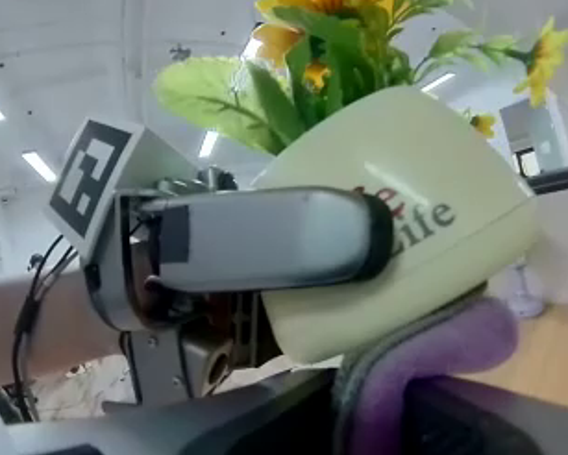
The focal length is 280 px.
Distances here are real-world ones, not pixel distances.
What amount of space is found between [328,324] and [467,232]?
0.191ft

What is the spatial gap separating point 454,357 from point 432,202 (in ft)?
0.17

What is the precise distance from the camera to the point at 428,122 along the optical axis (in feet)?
0.30

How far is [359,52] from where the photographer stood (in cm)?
11.0

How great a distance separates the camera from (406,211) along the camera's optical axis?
0.09 m

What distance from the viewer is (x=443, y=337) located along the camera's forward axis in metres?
0.07

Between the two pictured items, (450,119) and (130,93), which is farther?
(130,93)

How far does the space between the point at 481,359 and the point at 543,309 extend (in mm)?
548

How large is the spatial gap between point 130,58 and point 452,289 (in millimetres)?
3820

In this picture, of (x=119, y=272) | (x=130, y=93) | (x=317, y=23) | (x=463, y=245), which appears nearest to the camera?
(x=463, y=245)

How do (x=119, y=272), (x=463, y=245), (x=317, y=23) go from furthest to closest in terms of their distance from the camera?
(x=119, y=272)
(x=317, y=23)
(x=463, y=245)

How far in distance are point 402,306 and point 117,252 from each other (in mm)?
129

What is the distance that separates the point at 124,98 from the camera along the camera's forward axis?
349.4cm

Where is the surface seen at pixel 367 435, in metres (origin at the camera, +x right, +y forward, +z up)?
(0.021, 0.066, -0.060)

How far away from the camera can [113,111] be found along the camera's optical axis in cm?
367.1

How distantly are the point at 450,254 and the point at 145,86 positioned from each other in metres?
4.21

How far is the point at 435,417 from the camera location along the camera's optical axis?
0.176 ft

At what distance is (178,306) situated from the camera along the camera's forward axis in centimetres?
14.2

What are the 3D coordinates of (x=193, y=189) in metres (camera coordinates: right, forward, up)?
(-0.053, 0.164, 0.022)

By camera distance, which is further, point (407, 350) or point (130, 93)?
point (130, 93)

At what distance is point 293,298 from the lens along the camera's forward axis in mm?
103

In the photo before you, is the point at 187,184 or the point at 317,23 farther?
the point at 187,184

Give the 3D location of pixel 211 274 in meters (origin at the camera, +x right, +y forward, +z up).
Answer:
(-0.027, 0.104, -0.017)
